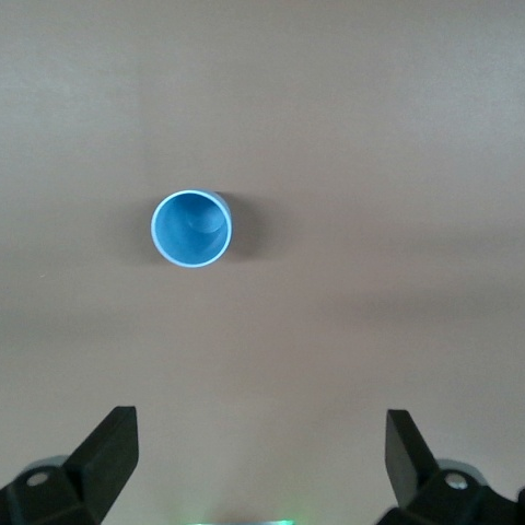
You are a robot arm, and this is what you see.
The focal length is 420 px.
* **claw alignment to the light-blue cup located at (193, 221) (mm; count right and up as positive):** (-109, 70)
* **fingers to the light-blue cup located at (193, 221) forward along the tool axis (mm):** 366
